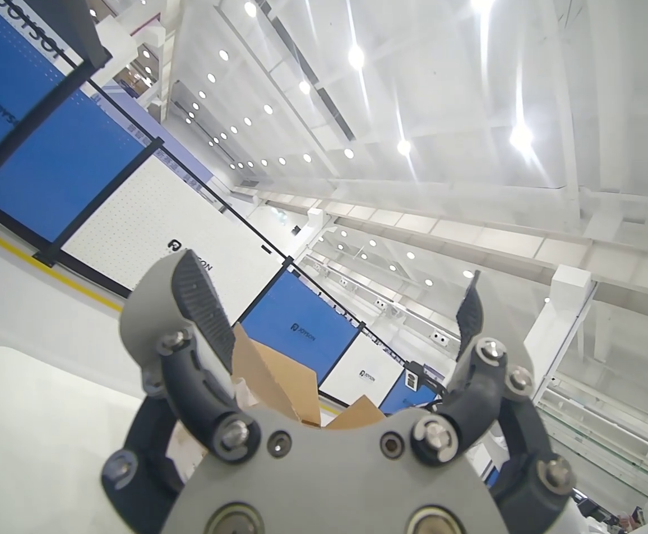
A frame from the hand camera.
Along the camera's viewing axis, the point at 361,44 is 686.3 cm out.
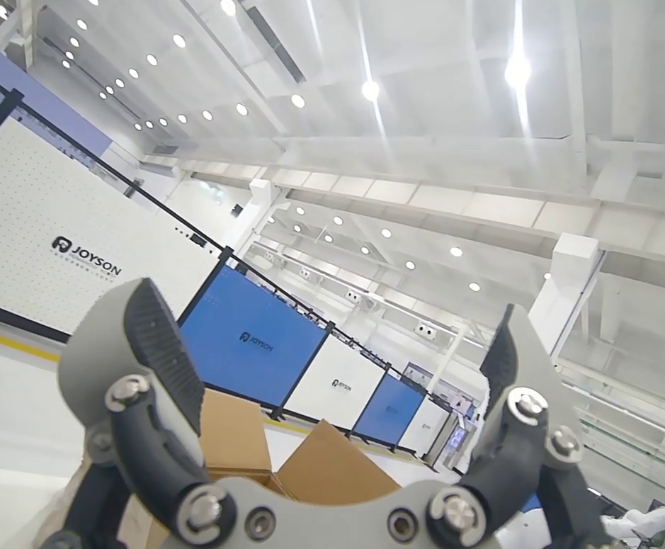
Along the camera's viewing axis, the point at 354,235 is 1301.1 cm out.
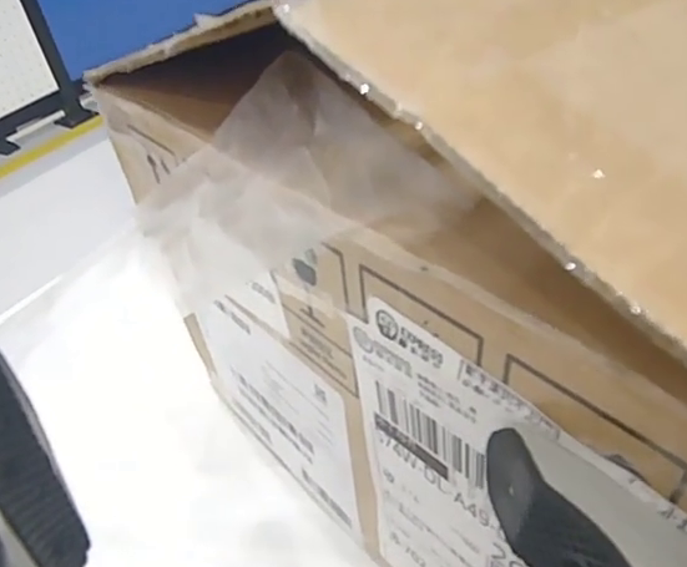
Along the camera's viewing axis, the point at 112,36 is 244.9 cm out.
